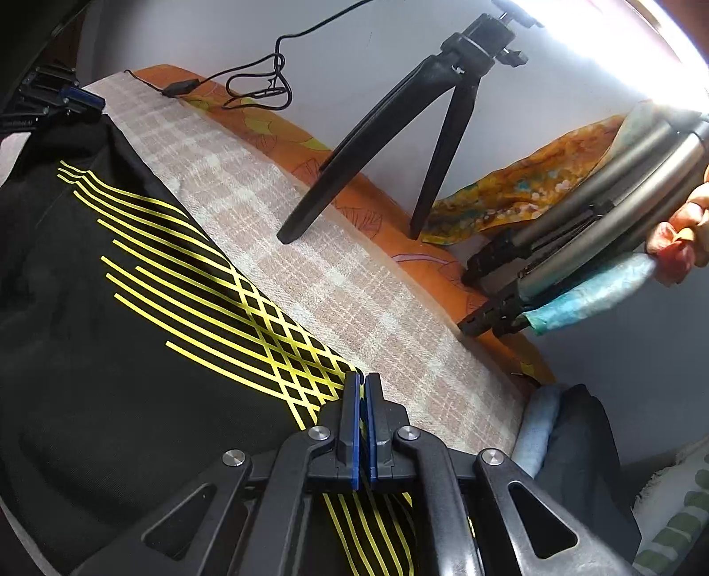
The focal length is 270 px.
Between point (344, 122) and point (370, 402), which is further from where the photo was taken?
point (344, 122)

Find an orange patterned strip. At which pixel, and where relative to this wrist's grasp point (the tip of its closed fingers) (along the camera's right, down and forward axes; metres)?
(310, 142), offset (-0.051, -0.209, 0.124)

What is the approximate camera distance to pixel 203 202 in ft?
0.511

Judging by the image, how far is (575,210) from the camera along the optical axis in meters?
0.148

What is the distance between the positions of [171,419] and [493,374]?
23.3 centimetres

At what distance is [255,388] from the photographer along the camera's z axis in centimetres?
11.8

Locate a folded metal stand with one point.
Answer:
(598,239)

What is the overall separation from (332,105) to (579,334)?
0.359m

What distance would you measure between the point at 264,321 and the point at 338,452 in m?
0.081

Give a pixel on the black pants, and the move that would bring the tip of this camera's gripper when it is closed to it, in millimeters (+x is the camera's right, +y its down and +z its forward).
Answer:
(133, 355), offset (-105, -13, -35)

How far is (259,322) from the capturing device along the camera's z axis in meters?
0.132

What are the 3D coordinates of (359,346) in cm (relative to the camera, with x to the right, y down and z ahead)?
(0.1, 2.6, 16.3)

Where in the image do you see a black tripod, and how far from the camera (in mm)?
(446, 148), 163 mm

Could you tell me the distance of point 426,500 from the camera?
0.050m

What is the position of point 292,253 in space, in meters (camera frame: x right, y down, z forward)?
(-0.042, -0.032, 0.173)

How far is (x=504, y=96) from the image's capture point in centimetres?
14.1

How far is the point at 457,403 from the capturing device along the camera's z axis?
0.582ft

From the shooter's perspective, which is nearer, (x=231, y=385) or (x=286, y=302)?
(x=231, y=385)

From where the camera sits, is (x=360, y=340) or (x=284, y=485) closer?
(x=284, y=485)

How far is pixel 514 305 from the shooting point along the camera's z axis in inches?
6.55

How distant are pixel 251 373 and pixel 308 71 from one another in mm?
292

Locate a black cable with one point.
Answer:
[262, 84]
